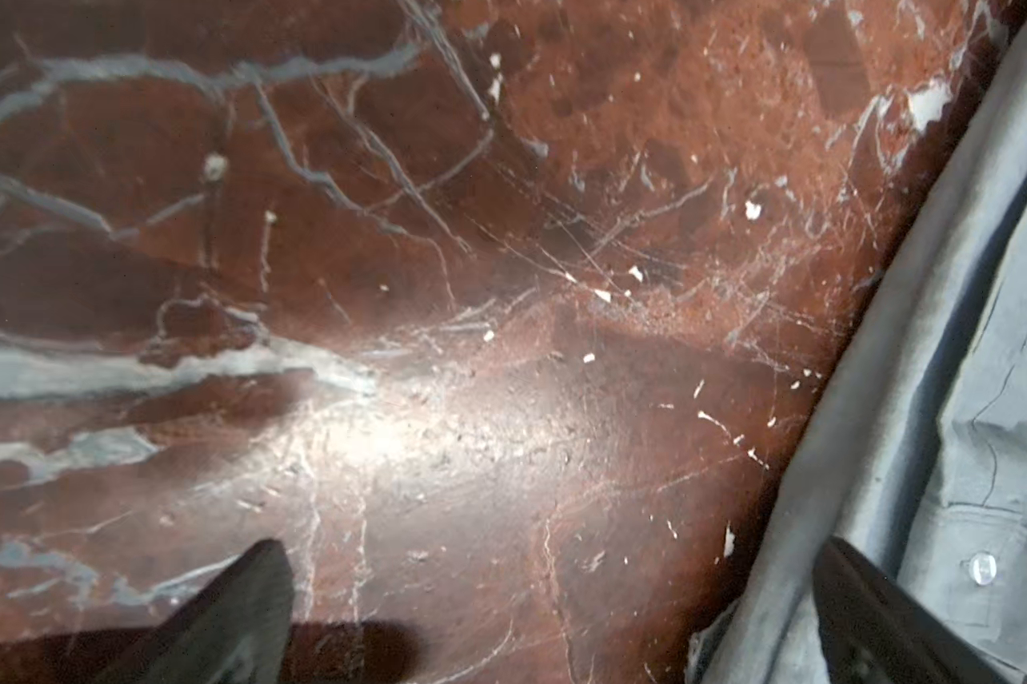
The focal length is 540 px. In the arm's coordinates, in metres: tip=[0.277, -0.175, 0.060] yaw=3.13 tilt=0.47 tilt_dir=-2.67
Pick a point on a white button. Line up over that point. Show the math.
White button: pixel (984, 564)
Spot straight below the gripper: (464, 425)
Offset right in the image ≈ 0.207 m
Offset up in the image ≈ -0.095 m
Image right, in the arm's axes = (cos(yaw), sin(yaw)) = (cos(3.13), sin(3.13)) = (-1.000, 0.012)
Image up, in the arm's axes = (-sin(yaw), cos(yaw)) = (-0.012, -1.000)
Move = offset right · image right + offset up · image up = 0.207 · (-1.000, 0.012) + (-0.095) · (-0.012, -1.000) = (-0.206, 0.097) m
Goal = tip + move = (0.277, -0.175) + (-0.206, 0.097) = (0.071, -0.078) m
Distance to move = √((-0.206)² + 0.097²) = 0.228 m
Lined up before the move (within 0.02 m)? 0.228 ≥ 0.02, so no
